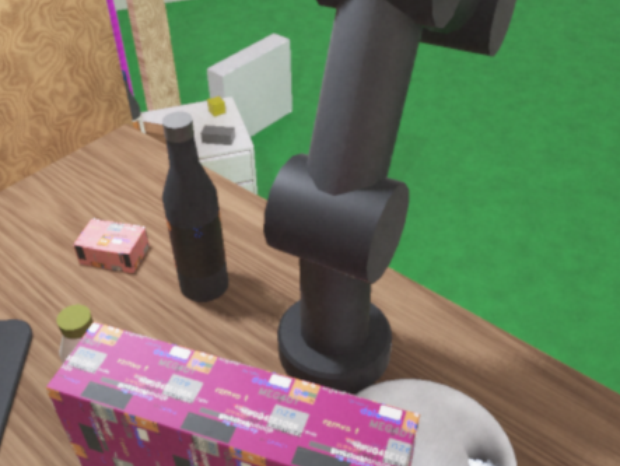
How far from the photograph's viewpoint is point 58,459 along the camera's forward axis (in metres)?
0.64

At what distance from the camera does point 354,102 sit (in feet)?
1.80

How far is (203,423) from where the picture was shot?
1.139ft

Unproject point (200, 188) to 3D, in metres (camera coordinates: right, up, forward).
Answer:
(-0.114, 0.046, 0.703)

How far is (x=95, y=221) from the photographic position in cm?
85.8

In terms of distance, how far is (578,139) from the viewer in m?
2.65

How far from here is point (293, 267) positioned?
83.9 centimetres

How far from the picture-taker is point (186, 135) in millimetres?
665

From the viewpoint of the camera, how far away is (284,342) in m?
0.71

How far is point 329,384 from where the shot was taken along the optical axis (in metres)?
0.68

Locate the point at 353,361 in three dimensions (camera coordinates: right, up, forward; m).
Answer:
(0.043, -0.130, 0.687)
